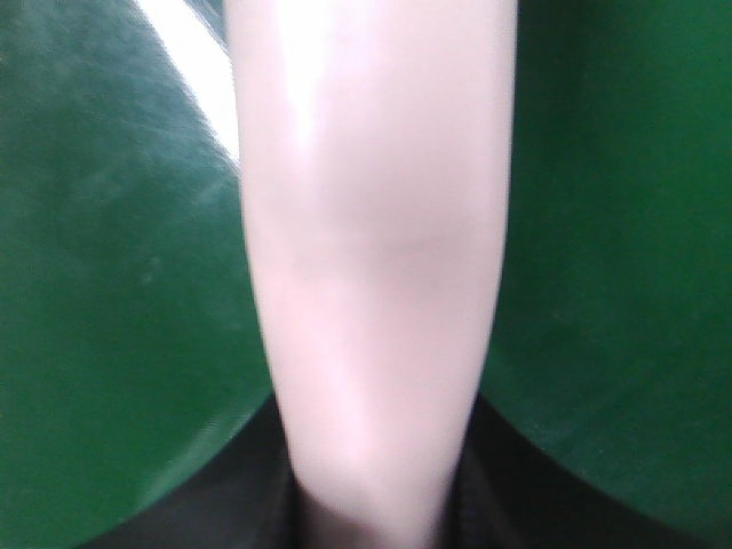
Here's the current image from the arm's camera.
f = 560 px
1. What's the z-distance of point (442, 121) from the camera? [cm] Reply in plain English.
Seen from the camera, point (442, 121) lies at a depth of 7.1 cm.
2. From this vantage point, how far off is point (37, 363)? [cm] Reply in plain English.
In this image, the depth of point (37, 363) is roughly 20.0 cm.
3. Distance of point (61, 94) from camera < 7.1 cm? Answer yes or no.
no
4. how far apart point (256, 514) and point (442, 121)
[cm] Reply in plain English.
Point (256, 514) and point (442, 121) are 5.1 cm apart.
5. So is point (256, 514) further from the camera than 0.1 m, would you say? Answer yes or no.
no
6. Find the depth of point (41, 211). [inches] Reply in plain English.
The estimated depth of point (41, 211) from the camera is 7.2 in.
